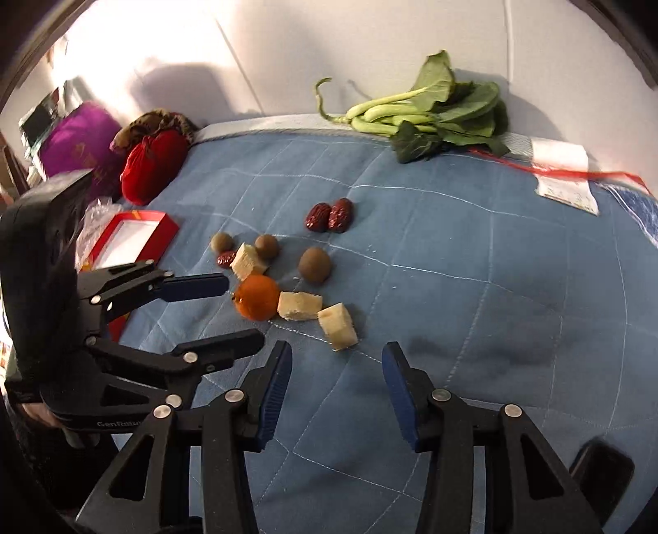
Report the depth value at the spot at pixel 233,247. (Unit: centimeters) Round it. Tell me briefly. Estimated at 23 centimeters.
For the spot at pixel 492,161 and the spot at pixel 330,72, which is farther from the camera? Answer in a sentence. It's the spot at pixel 330,72.
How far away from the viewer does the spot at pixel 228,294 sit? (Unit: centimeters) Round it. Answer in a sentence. It's 21 centimeters away.
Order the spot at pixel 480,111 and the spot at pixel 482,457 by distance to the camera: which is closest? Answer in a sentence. The closer one is the spot at pixel 482,457.
